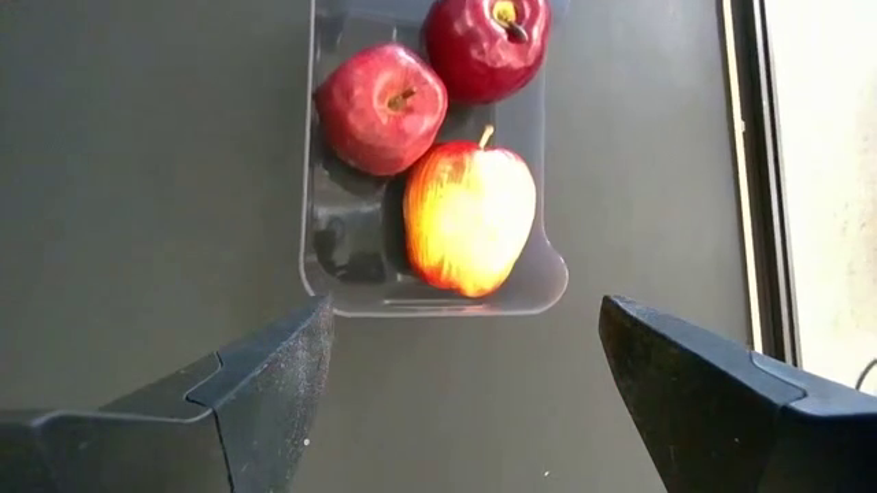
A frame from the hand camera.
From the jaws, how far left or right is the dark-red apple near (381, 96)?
That's 3.8 centimetres left.
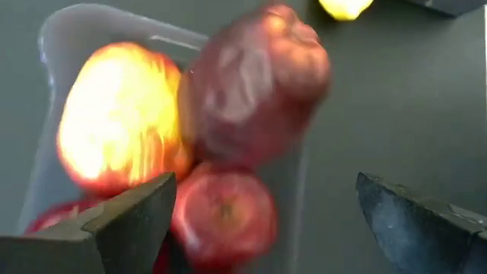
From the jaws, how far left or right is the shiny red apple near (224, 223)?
That's 2.1 centimetres left.
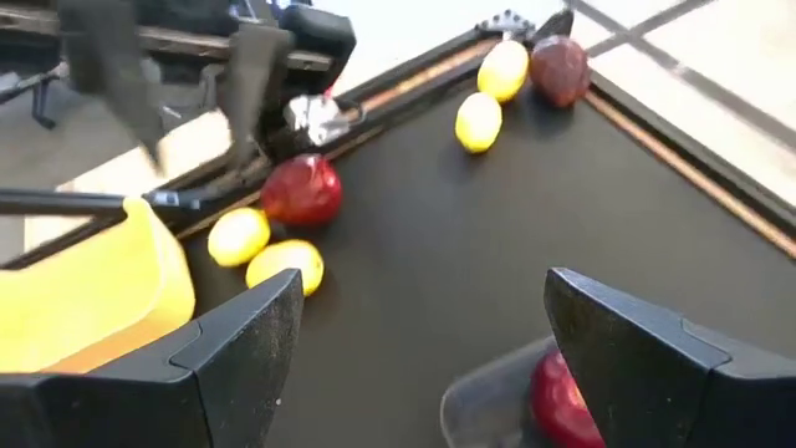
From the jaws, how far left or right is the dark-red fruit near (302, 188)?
That's 10.9 centimetres left.
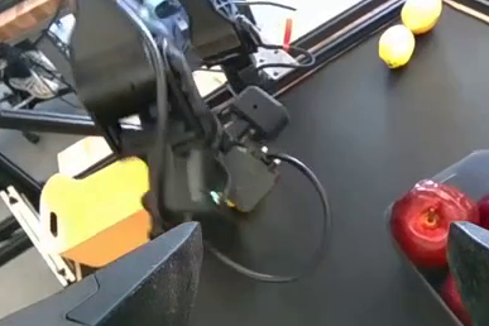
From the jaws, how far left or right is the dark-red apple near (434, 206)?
That's 10.3 centimetres right.
